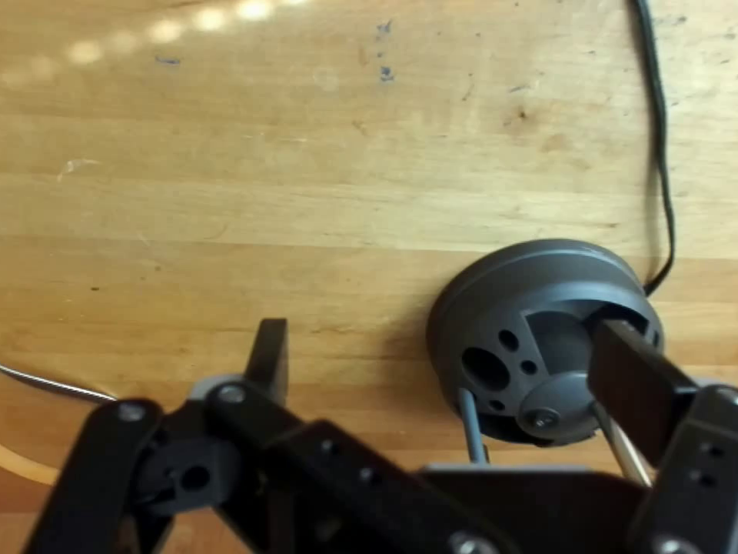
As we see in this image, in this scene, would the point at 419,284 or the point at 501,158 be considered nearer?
the point at 501,158

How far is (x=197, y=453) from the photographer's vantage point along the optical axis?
110 millimetres

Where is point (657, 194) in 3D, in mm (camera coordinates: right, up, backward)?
(201, 58, -409)

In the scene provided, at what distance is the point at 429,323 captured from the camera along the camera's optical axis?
457 millimetres

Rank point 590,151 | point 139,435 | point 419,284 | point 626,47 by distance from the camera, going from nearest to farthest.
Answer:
1. point 139,435
2. point 626,47
3. point 590,151
4. point 419,284

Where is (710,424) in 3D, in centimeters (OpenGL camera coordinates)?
(6.1, -2.6, -10.5)

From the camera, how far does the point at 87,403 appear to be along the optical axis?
0.493 m

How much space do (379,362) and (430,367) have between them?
4.5 cm

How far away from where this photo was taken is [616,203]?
1.348 ft

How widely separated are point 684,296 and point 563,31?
0.248 meters

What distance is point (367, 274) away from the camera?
0.432 m

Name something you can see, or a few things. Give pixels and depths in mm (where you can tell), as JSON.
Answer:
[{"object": "spoon", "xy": [27, 378], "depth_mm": 458}, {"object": "cord", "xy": [658, 146]}]

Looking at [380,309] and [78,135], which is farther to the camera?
[380,309]

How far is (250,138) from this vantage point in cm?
36.0

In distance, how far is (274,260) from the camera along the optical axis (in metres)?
0.418

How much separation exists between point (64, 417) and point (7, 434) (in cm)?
6.3

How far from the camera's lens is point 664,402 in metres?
0.131

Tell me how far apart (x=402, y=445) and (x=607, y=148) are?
329 millimetres
